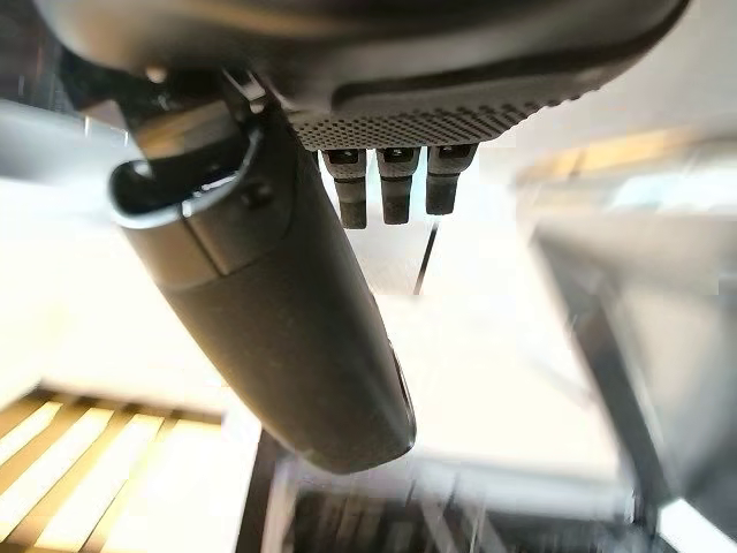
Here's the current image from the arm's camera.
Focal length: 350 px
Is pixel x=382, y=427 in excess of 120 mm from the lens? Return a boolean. False
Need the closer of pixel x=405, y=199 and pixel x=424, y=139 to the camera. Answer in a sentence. Of pixel x=424, y=139 and pixel x=405, y=199, the one nearer the lens is pixel x=424, y=139.
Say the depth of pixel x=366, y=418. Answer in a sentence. The estimated depth of pixel x=366, y=418 from the camera is 80 mm.
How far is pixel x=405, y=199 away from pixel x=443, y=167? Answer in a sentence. distance from pixel x=405, y=199 to pixel x=443, y=167 is roughly 33 mm
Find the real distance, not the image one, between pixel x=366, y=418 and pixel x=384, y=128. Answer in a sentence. Measured in 3D, the distance from pixel x=366, y=418 to pixel x=384, y=128 is 64 mm.
